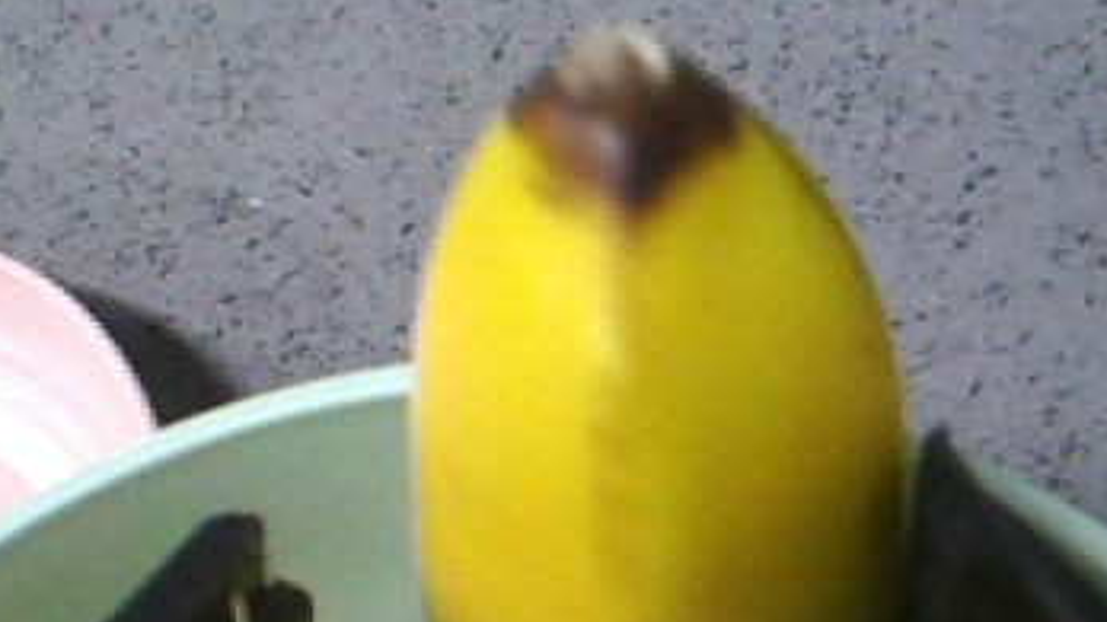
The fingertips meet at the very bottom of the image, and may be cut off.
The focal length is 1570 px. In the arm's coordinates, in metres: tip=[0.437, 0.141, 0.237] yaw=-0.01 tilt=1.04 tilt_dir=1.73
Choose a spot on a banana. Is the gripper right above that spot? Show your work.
Banana: pixel (655, 515)
Spot straight below the gripper: (605, 617)
Offset right in the image ≈ 0.007 m
Offset up in the image ≈ 0.002 m
Image right, in the arm's axes = (cos(yaw), sin(yaw)) = (cos(-0.01), sin(-0.01)) = (1.000, -0.010)
Image up, in the arm's axes = (-sin(yaw), cos(yaw)) = (0.010, 1.000)
Move = offset right * image right + offset up * image up = 0.007 * (1.000, -0.010) + 0.002 * (0.010, 1.000) = (0.007, 0.002) m
Goal = tip + move = (0.437, 0.141) + (0.007, 0.002) = (0.444, 0.143) m
Length of the move = sqrt(0.007^2 + 0.002^2) = 0.007 m
Lined up (within 0.02 m)? 0.007 < 0.02, so yes
